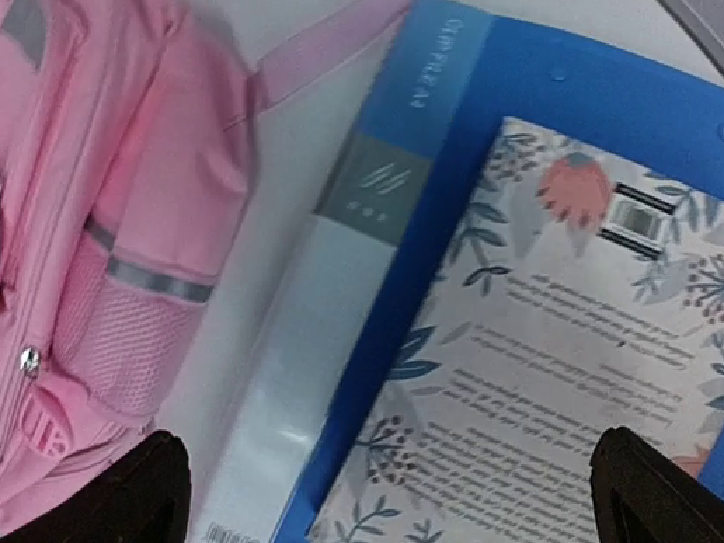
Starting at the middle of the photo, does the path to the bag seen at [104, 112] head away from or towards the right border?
away from
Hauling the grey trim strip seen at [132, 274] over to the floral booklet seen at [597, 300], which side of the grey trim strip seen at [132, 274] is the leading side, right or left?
right
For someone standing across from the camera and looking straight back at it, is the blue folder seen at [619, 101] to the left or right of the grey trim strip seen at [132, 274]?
left
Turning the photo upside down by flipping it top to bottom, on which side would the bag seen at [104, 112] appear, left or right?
left
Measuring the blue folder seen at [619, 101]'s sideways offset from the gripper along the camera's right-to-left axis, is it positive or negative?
negative
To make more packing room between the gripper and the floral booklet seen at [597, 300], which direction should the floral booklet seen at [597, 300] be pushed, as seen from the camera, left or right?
right
